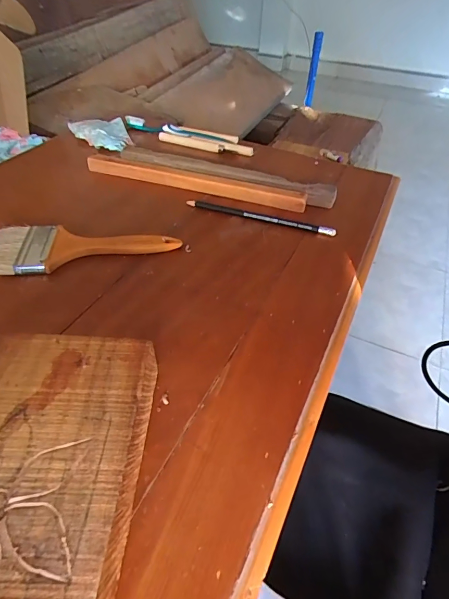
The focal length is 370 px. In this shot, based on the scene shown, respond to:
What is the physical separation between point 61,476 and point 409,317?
1.316 metres

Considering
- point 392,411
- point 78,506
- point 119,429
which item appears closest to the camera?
point 78,506

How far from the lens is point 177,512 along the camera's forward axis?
0.214 meters

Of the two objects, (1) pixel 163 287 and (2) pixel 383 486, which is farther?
(1) pixel 163 287

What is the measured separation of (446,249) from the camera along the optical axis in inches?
60.27

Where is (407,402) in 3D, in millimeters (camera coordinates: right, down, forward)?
(518, 291, 1036)

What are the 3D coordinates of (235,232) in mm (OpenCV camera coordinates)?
(12, -76, 411)

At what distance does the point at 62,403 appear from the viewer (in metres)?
0.216

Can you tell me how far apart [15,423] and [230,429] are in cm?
13.1

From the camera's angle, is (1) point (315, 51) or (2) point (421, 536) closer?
(2) point (421, 536)

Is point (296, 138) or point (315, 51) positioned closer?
point (296, 138)

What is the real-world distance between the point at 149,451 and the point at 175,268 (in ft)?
0.600

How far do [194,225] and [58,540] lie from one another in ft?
1.064

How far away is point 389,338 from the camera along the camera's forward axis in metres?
1.199

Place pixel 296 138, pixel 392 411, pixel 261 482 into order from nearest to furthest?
1. pixel 261 482
2. pixel 392 411
3. pixel 296 138

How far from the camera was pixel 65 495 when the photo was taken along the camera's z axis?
182 millimetres

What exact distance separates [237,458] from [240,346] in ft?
0.295

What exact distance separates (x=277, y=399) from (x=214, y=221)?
0.770ft

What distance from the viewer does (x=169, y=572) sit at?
0.194 metres

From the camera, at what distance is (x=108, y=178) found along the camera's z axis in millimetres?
497

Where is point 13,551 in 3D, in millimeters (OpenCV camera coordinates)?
(-95, 113, 164)

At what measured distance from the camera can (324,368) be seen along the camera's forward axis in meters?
0.290

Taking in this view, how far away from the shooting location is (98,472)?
190 mm
